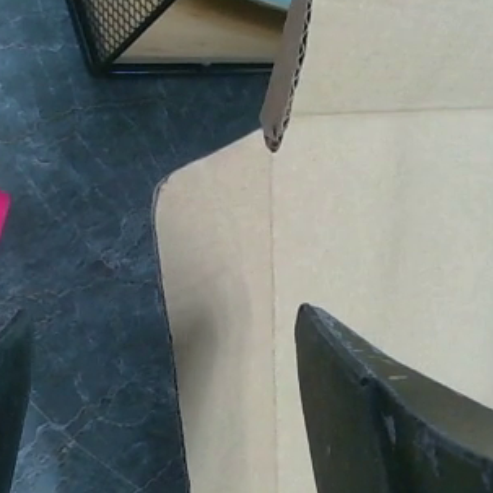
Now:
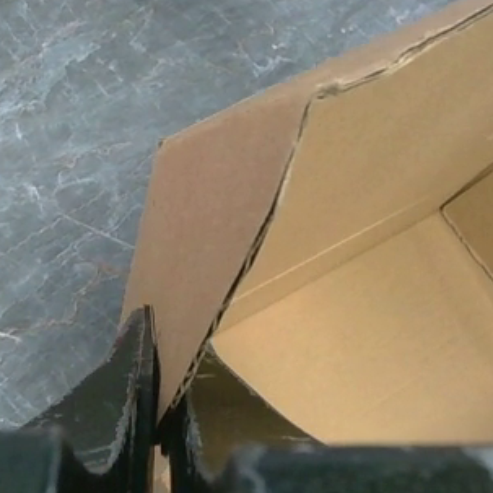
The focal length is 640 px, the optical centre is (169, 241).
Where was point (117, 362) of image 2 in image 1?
on the gripper
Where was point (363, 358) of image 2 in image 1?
out of view
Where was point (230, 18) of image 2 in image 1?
hidden
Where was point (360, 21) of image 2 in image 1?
hidden
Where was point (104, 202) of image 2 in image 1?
hidden
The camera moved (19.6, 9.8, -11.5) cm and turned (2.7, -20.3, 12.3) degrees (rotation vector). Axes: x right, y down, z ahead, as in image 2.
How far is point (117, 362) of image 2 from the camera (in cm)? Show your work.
In image 1: it moves with the camera, so can't triangulate
Depth ~ 10.7 cm
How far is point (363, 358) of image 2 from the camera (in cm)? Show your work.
In image 1: out of view, so can't triangulate
Depth ~ 37.9 cm
